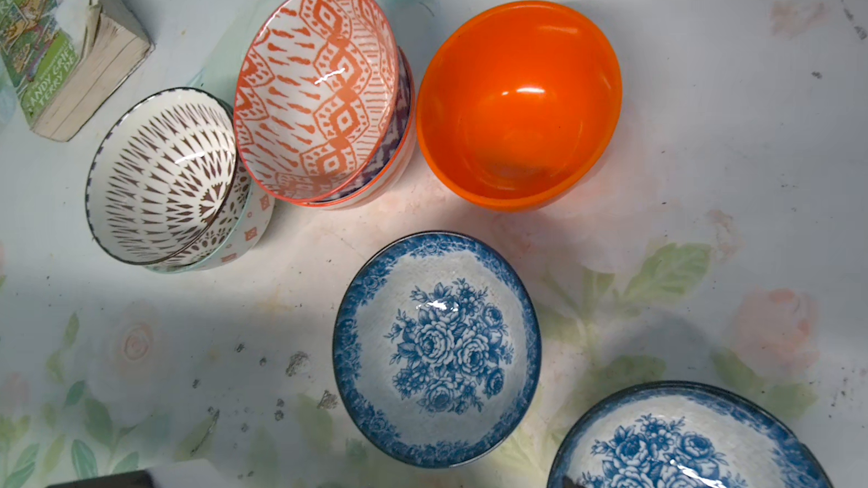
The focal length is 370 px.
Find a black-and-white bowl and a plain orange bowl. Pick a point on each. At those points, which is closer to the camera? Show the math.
Black-and-white bowl: pixel (169, 176), depth: about 28.2 cm
Plain orange bowl: pixel (517, 102), depth: about 24.8 cm
Compare the depths: 24.8 < 28.2
Closer: plain orange bowl
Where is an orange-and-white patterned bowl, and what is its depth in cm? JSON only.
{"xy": [319, 91], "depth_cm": 25.9}
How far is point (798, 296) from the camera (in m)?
0.212
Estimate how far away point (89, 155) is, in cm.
36.0
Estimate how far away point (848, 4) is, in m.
0.225
